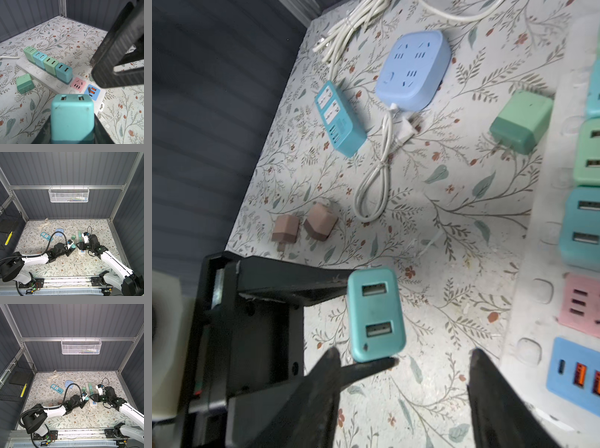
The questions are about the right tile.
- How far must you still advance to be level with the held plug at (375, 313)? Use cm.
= 2.8
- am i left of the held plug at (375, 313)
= No.
